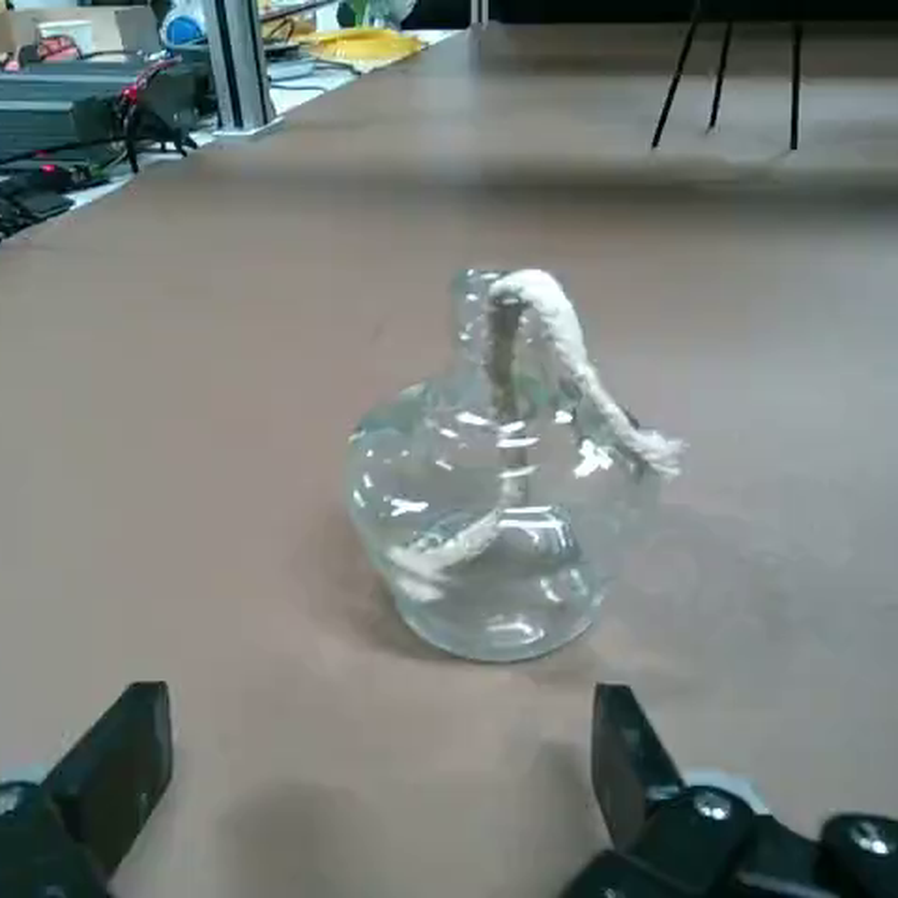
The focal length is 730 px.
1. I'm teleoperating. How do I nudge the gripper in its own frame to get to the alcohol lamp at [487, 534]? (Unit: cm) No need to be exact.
Go 2 cm to the right, 3 cm up and 1 cm forward.
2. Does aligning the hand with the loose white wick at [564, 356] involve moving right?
Yes
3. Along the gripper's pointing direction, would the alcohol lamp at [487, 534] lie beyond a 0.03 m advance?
No
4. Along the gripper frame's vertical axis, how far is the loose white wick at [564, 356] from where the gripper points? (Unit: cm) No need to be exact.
The gripper should go 7 cm up.
